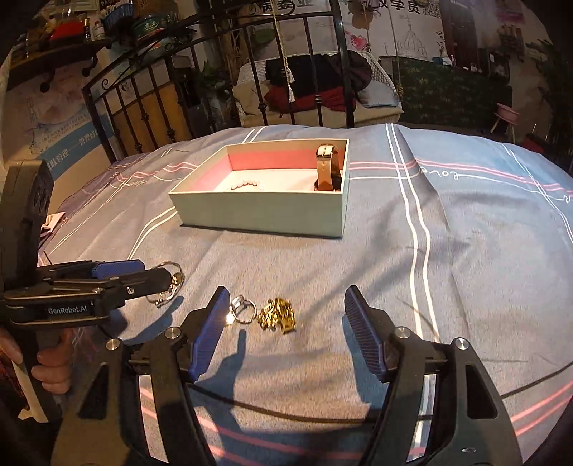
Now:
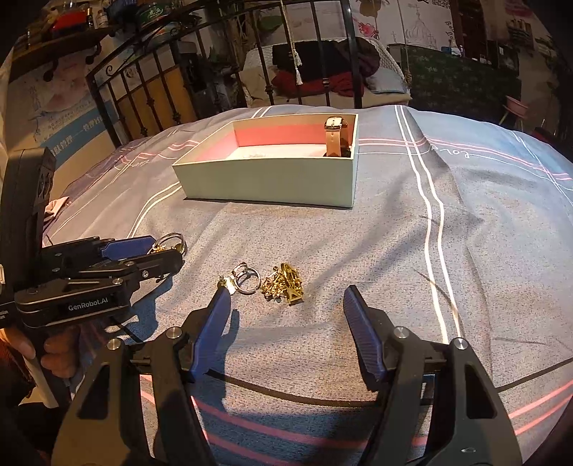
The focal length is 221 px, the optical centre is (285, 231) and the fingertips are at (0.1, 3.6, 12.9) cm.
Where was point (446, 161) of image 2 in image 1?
[434, 186]
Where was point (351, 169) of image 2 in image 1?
[341, 198]
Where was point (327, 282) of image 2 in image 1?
[318, 313]
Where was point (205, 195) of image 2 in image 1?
[201, 222]
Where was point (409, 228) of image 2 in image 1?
[395, 259]
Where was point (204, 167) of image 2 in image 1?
[200, 197]
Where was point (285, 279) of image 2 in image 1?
[278, 312]
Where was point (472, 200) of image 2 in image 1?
[458, 224]
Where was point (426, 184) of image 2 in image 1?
[414, 211]
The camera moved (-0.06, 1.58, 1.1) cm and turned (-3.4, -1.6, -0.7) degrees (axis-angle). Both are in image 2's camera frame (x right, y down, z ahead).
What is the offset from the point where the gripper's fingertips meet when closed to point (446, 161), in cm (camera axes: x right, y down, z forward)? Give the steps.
Match in image 1: (434, 186)
Lens distortion: too large to triangulate
Estimated depth ≈ 18.9 cm
Right of the camera ≈ 17.9 cm
Down from the camera ≈ -7.8 cm
Offset = (right, down, depth) - fingertips = (17.9, -7.8, 18.9) - (0.1, 3.6, 12.9) = (17.8, -11.4, 6.0) cm
Between the fingers? no
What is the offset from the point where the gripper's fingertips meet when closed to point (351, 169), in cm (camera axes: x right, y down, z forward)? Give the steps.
Match in image 1: (341, 198)
Lens distortion: too large to triangulate
Estimated depth ≈ 16.6 cm
Right of the camera ≈ 5.3 cm
Down from the camera ≈ -5.0 cm
Offset = (right, down, depth) - fingertips = (5.3, -5.0, 16.6) - (0.1, 3.6, 12.9) = (5.2, -8.6, 3.7) cm
Between the fingers? no
